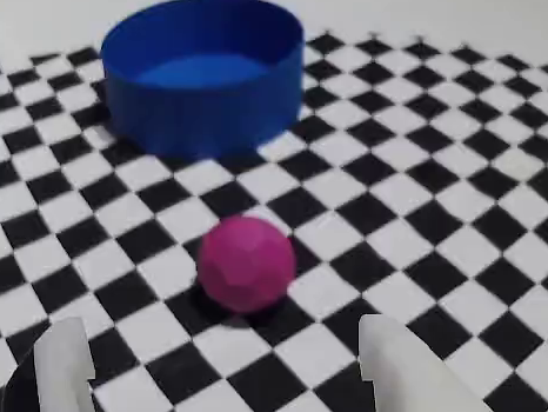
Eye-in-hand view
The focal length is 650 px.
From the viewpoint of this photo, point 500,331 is 0.219 meters away.
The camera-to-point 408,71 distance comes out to 0.347 meters.
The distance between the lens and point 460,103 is 0.324 meters.
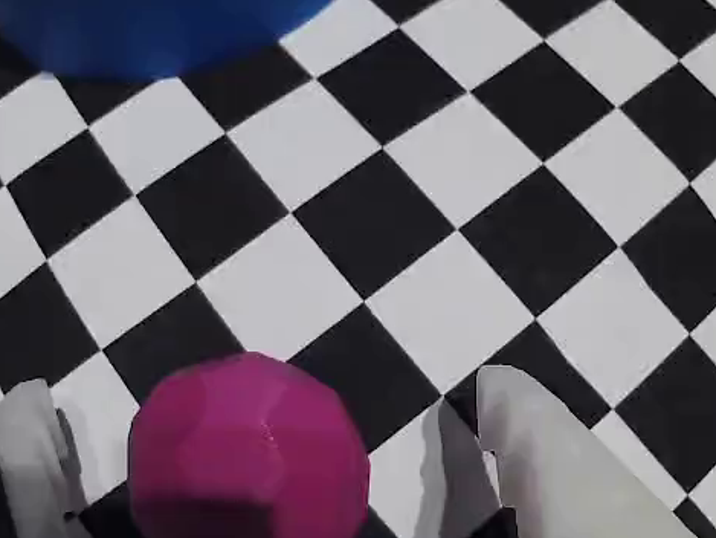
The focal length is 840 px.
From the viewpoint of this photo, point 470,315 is 0.136 meters away.
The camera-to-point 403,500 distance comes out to 0.126 meters.
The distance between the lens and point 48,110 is 0.153 meters.
